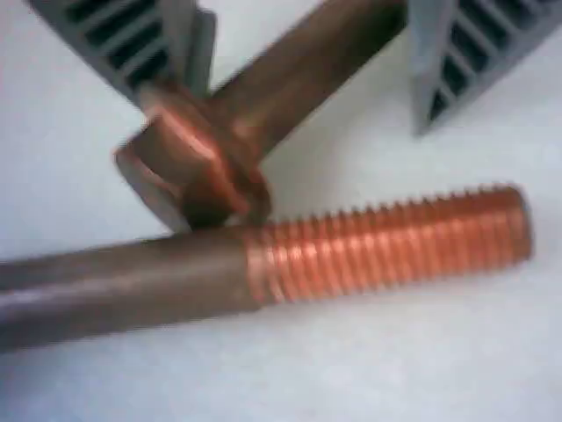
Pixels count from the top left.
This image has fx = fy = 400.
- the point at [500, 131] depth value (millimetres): 141
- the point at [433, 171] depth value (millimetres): 141
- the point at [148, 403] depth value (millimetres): 152
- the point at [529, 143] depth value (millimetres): 146
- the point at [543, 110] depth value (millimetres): 142
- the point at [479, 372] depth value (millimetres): 148
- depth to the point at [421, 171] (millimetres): 140
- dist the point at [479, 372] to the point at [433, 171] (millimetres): 77
